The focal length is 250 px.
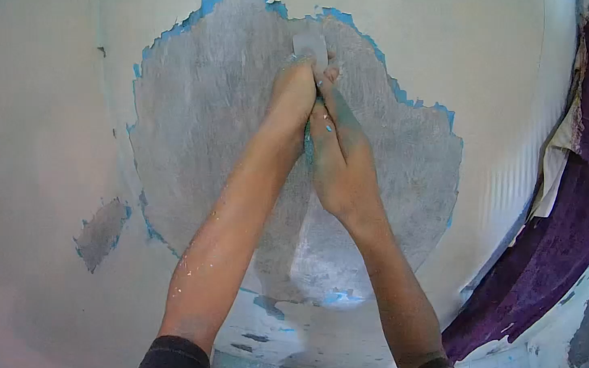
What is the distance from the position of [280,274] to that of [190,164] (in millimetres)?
330

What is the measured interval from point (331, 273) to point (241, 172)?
16.10 inches

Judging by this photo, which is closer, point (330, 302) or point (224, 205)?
point (224, 205)

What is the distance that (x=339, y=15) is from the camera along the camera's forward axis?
25.7cm

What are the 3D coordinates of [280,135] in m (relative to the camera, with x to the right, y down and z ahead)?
(-0.013, -0.046, 0.230)

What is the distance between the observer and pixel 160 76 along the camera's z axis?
330 mm

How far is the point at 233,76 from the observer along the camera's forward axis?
323 mm

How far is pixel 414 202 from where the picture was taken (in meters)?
0.40

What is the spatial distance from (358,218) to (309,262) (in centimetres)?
34.7

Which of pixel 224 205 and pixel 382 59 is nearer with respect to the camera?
pixel 224 205

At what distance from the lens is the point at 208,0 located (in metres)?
0.26

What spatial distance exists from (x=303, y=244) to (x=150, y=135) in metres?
0.37

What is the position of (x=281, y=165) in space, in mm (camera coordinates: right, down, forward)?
(-13, -18, 242)

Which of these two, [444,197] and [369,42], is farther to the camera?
[444,197]

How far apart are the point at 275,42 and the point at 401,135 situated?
219 millimetres

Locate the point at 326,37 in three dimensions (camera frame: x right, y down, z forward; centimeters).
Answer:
(4.3, -18.4, 27.4)

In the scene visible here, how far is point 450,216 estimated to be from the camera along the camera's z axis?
0.41 meters

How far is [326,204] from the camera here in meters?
0.22

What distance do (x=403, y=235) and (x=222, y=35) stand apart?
18.17 inches

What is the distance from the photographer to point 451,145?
33.1 centimetres

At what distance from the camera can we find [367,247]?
23.1cm

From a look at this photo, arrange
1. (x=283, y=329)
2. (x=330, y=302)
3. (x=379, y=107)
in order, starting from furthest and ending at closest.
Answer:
(x=283, y=329) > (x=330, y=302) > (x=379, y=107)

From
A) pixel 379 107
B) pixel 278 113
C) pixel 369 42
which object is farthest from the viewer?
pixel 379 107
